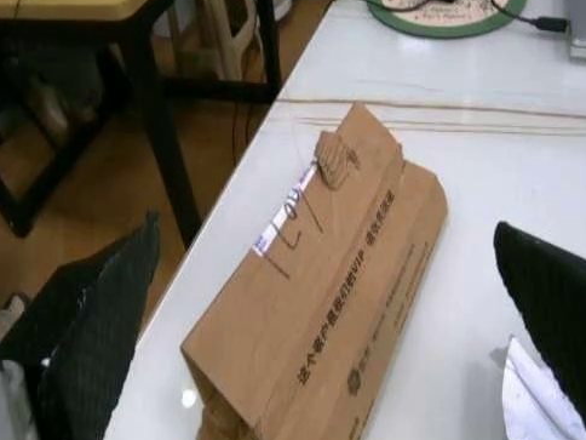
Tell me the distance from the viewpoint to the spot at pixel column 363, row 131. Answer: Maybe 30.5 cm.
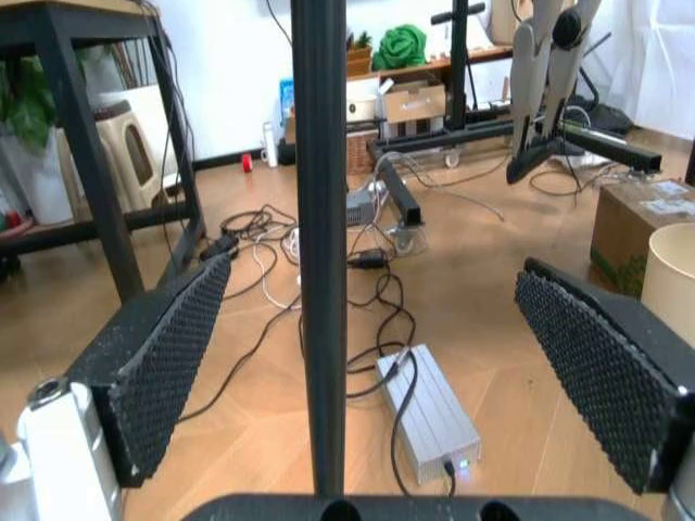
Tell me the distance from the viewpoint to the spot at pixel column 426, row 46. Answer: Maybe 232.9 cm.
